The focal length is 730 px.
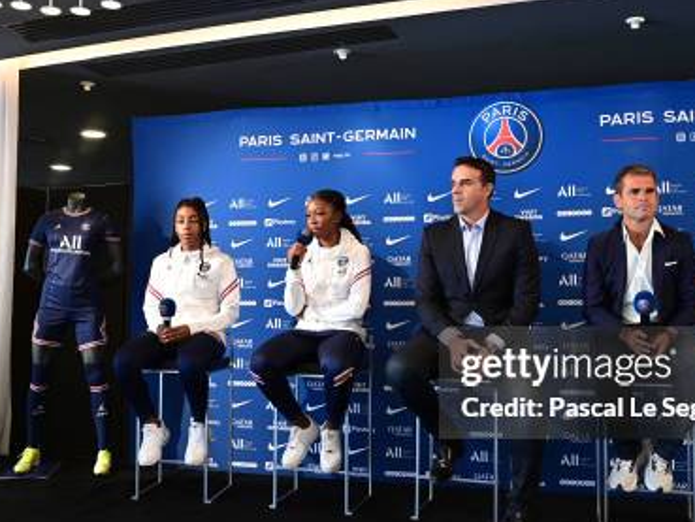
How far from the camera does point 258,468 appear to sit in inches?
173

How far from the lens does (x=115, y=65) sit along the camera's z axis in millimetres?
4601

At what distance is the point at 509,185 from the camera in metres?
4.17

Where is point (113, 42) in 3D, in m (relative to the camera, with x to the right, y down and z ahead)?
(-1.43, -1.33, 4.41)

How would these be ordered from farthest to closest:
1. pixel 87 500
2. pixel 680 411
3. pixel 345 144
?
pixel 345 144
pixel 87 500
pixel 680 411

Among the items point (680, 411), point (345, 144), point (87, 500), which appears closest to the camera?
point (680, 411)

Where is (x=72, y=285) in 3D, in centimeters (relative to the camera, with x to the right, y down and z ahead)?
(-159, 14, 419)

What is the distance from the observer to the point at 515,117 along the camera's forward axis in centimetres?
418

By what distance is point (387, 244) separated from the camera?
433 centimetres

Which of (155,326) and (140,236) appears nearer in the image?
(155,326)

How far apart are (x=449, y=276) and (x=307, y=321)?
31.9 inches

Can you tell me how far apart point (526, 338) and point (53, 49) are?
11.2 ft

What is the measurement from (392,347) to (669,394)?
61.4 inches

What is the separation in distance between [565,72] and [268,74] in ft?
6.35

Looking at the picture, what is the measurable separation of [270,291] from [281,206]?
0.53 m

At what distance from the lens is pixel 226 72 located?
4711 millimetres

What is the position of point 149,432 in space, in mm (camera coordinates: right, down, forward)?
(-1011, 874, 3710)

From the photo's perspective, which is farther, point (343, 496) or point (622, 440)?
point (343, 496)

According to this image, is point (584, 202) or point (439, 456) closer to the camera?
point (439, 456)

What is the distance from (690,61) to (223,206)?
3.03m

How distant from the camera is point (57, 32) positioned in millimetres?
4175

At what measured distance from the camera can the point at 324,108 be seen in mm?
4525

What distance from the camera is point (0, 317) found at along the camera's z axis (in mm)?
4735
